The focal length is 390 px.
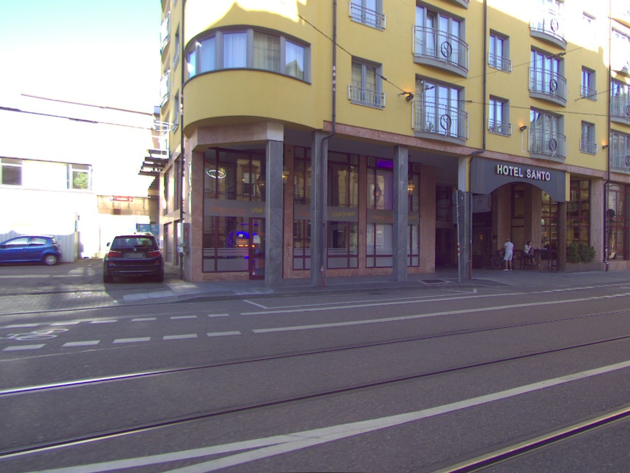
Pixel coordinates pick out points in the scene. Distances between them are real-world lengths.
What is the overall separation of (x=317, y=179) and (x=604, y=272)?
1534cm

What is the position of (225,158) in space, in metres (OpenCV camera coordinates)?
(-3.82, -3.20, 16.79)

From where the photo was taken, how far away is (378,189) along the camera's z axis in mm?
17613

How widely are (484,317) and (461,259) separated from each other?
29.1 feet

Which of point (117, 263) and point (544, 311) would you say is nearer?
point (544, 311)

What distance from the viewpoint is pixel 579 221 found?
81.6 ft

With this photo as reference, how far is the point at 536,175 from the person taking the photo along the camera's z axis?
18.3 m

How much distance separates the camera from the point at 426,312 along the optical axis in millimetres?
8184

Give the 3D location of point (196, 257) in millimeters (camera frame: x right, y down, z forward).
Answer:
(-4174, 728, 13769)

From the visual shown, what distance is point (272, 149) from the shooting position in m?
12.2

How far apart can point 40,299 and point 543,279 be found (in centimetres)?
1747

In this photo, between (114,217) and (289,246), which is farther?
(114,217)

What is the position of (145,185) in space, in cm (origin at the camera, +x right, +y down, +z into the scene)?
(-1263, -363, 2938)

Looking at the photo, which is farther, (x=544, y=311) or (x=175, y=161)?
(x=175, y=161)

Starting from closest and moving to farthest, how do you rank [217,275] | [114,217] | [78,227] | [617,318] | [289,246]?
[617,318], [217,275], [289,246], [78,227], [114,217]

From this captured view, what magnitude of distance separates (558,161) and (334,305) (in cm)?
1602

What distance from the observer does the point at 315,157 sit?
42.1 feet

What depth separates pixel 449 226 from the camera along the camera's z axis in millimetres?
25473

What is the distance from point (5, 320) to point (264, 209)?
6751 mm

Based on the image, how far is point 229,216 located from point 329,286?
6.19 meters

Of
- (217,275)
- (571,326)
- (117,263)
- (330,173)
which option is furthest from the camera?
(330,173)

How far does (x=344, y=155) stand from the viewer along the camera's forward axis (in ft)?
57.7

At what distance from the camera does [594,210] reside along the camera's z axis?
823 inches
